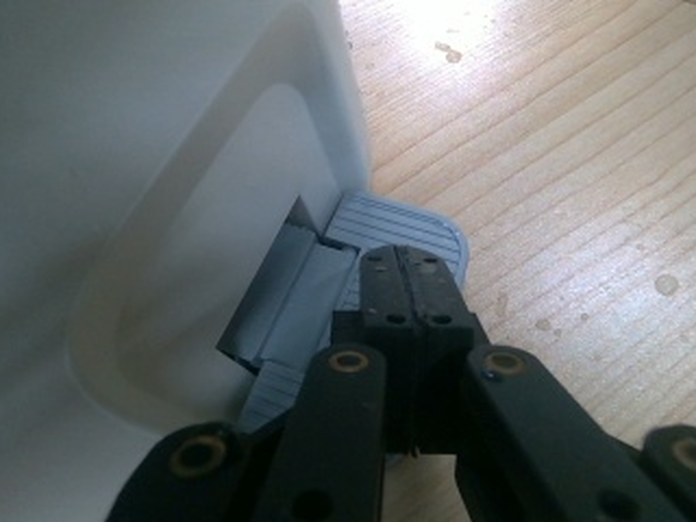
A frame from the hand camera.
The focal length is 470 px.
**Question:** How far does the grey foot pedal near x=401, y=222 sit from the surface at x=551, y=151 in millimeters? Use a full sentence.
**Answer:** The real-world distance between the surface at x=551, y=151 and the grey foot pedal near x=401, y=222 is approximately 60mm.

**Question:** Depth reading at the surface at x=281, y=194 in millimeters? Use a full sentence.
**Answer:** From the viewpoint of this photo, the surface at x=281, y=194 is 109mm away.

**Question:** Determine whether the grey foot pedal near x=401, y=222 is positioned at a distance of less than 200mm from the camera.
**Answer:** yes

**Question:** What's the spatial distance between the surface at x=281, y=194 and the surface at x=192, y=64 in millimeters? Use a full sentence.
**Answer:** Measured in 3D, the distance from the surface at x=281, y=194 to the surface at x=192, y=64 is 44mm.

